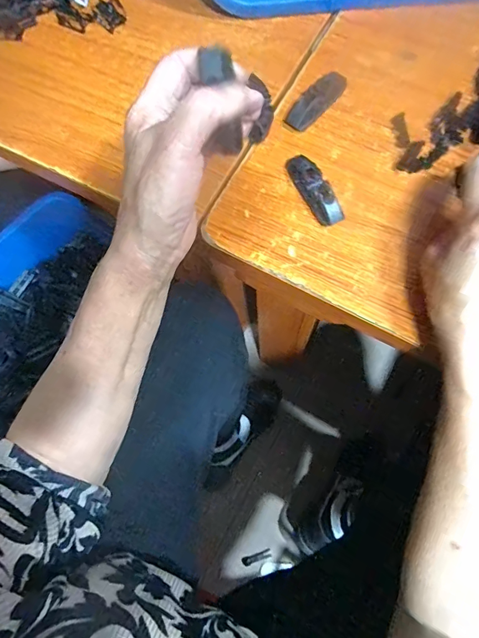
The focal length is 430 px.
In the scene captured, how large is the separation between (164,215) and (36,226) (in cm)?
62.1

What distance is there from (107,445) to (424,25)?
0.505m

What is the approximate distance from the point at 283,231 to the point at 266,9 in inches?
10.28

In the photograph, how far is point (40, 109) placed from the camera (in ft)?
1.423

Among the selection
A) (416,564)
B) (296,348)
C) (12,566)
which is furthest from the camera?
(296,348)

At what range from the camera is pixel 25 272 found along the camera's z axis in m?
0.796

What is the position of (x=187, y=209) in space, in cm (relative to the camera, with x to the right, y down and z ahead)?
(-3.2, -6.7, 26.0)

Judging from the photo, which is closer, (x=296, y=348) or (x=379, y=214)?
(x=379, y=214)

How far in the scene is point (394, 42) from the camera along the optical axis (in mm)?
435

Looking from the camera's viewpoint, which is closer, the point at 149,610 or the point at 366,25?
the point at 149,610

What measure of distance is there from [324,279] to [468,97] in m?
0.234

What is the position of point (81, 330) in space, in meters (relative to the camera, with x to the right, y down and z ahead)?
(-0.107, 0.008, 0.291)

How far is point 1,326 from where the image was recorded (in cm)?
80.4

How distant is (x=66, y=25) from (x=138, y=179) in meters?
0.357

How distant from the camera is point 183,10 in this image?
472mm

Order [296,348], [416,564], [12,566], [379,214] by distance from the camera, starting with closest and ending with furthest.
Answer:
[12,566]
[416,564]
[379,214]
[296,348]

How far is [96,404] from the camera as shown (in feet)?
1.001

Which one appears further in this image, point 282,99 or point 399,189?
point 282,99

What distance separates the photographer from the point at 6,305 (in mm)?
799

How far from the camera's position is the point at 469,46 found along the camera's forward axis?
1.390ft

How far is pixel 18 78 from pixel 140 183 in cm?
31.6

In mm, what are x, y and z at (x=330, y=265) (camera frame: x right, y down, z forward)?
(75, -44, 356)

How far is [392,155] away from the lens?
387 millimetres
